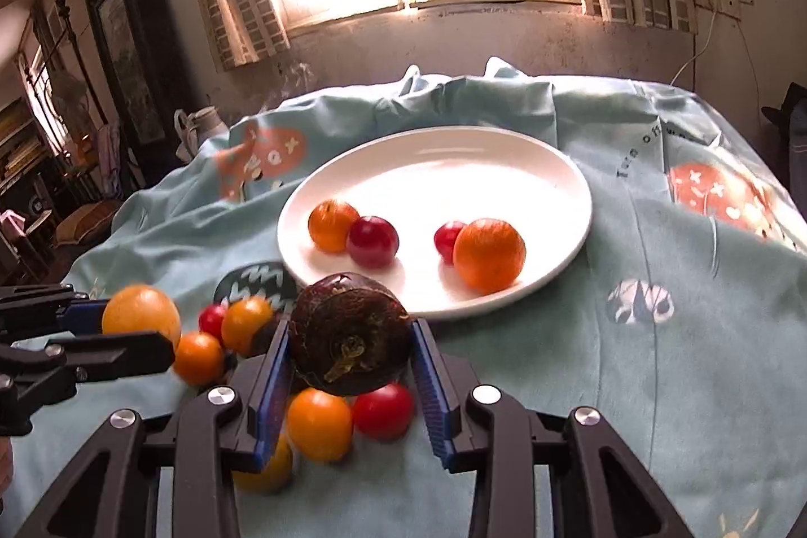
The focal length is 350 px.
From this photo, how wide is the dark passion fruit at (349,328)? About 0.04 m.
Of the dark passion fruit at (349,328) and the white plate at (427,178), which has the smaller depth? The dark passion fruit is closer.
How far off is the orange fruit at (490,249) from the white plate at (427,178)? Looks like 0.17 m.
